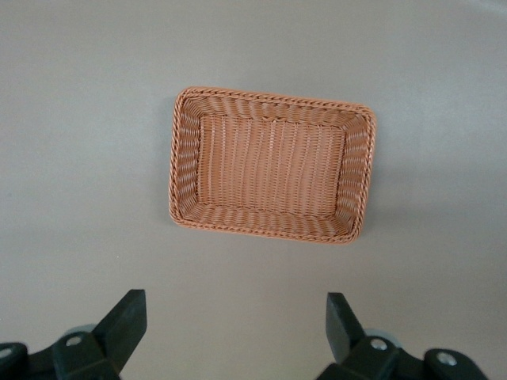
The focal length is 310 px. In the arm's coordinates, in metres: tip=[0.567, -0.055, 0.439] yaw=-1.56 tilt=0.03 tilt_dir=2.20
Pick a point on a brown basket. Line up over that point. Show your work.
Brown basket: at (272, 165)
Going straight down, the gripper lands at: (257, 201)
Error right in the picture ≈ 0.030 m
Error up in the picture ≈ 0.069 m
Picture right, in the arm's axes = (cos(yaw), sin(yaw)) = (cos(-1.56), sin(-1.56)) = (0.011, -1.000)
Picture up, in the arm's axes = (-sin(yaw), cos(yaw)) = (1.000, 0.011)
Move = error right × picture right + error up × picture up = 0.030 × (0.011, -1.000) + 0.069 × (1.000, 0.011) = (0.069, -0.029) m
New position = tip + move = (0.567, -0.055) + (0.069, -0.029) = (0.636, -0.084) m
Length of the move = √(0.069² + (-0.029)²) = 0.075 m
Lined up to begin with (within 0.02 m)? 0.075 ≥ 0.02, so no
